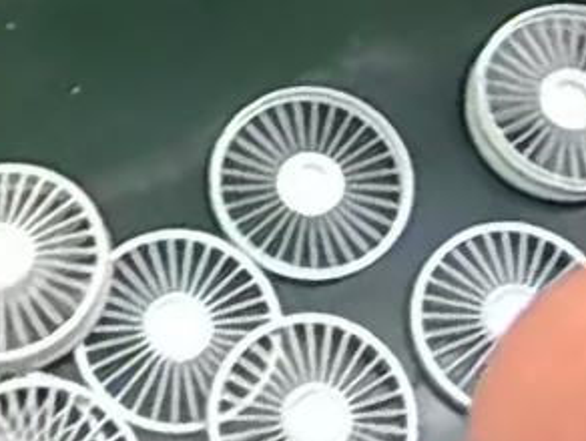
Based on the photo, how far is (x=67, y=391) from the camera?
0.496 meters

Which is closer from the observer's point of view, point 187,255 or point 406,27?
point 187,255

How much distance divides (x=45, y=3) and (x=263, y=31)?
0.102 metres

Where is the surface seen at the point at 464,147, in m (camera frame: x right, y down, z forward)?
(0.079, -0.034, 0.573)

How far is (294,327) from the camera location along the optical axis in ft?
1.677

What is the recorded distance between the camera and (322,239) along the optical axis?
1.774 feet

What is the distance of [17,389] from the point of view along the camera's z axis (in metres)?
0.486

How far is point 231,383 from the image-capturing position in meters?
0.500

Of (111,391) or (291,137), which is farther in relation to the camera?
(291,137)

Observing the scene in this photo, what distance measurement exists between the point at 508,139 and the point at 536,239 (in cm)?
4.8

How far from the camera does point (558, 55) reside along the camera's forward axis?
22.50 inches

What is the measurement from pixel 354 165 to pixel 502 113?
0.228ft

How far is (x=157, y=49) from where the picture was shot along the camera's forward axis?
556 millimetres

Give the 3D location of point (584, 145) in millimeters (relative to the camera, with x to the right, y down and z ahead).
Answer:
(131, -34, 561)

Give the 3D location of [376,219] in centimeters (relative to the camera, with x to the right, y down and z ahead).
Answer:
(3.7, 0.0, 54.9)

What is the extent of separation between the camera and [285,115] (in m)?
0.561

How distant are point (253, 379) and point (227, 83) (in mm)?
141

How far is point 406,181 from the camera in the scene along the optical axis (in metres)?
0.552

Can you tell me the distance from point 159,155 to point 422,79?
0.130 m

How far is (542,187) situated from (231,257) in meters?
0.142
